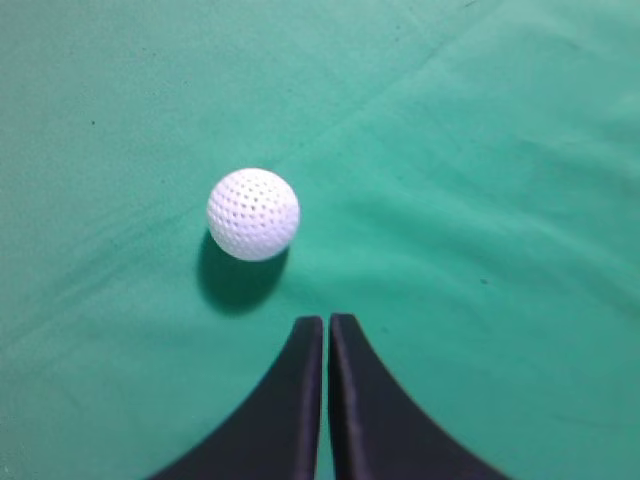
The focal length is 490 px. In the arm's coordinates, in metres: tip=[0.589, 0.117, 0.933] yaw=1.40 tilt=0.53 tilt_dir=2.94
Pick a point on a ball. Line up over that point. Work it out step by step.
Ball: pixel (252, 207)
Going straight down, the gripper lands at: (321, 330)
Gap right in the picture ≈ -0.029 m
Gap up in the picture ≈ 0.051 m
Picture right, in the arm's axes = (cos(yaw), sin(yaw)) = (cos(1.40), sin(1.40)) = (0.170, 0.985)
Picture up, in the arm's axes = (-sin(yaw), cos(yaw)) = (-0.985, 0.170)
Move = gap right × picture right + gap up × picture up = -0.029 × (0.170, 0.985) + 0.051 × (-0.985, 0.170) = (-0.055, -0.020) m
Goal = tip + move = (0.589, 0.117) + (-0.055, -0.020) = (0.534, 0.097) m
Length of the move = √((-0.055)² + (-0.020)²) = 0.059 m
Lined up already (within 0.02 m)? 0.059 ≥ 0.02, so no
